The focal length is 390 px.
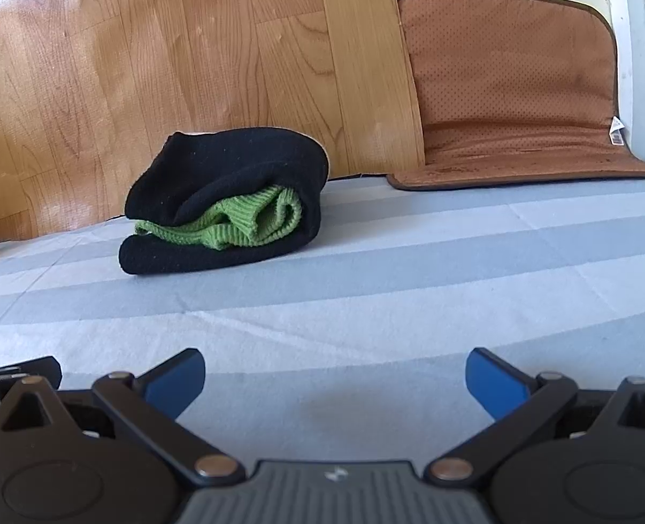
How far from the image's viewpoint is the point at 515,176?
35.5 cm

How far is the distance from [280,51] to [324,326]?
373 mm

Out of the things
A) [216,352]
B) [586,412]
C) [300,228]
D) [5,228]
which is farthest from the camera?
[5,228]

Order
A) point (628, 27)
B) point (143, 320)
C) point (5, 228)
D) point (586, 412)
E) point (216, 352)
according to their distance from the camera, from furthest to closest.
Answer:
point (5, 228) > point (628, 27) > point (143, 320) > point (216, 352) > point (586, 412)

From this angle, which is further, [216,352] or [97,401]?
[216,352]

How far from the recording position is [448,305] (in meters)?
0.209

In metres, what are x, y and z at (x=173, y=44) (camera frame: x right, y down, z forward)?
(-0.193, -0.277, 0.430)

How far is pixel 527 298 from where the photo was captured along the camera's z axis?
0.659ft

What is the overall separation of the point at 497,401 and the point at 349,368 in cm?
8.7

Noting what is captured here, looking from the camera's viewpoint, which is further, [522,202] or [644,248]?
[522,202]

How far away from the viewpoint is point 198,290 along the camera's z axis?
267mm

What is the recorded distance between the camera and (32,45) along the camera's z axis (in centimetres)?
40.0

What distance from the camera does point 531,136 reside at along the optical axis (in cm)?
46.1

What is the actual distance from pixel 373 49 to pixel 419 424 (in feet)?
1.409

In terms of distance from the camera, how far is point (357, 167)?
1.589 feet

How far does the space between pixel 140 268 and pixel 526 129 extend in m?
0.485

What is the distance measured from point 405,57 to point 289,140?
21.5cm

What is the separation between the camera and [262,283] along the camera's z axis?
263mm

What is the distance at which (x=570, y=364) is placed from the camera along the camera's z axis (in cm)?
15.2

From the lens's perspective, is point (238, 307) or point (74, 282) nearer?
point (238, 307)

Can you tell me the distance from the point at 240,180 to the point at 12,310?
0.835 feet

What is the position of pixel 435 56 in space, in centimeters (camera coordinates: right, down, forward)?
(13.7, -25.1, 42.7)

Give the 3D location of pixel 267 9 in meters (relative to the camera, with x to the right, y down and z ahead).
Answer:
(-0.070, -0.308, 0.414)
